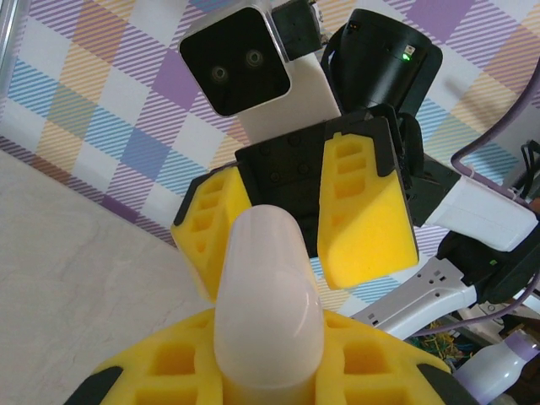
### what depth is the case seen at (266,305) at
2.3 inches

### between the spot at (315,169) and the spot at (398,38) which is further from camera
The spot at (398,38)

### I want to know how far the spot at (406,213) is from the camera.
4.2 inches

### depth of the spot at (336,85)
8.8 inches

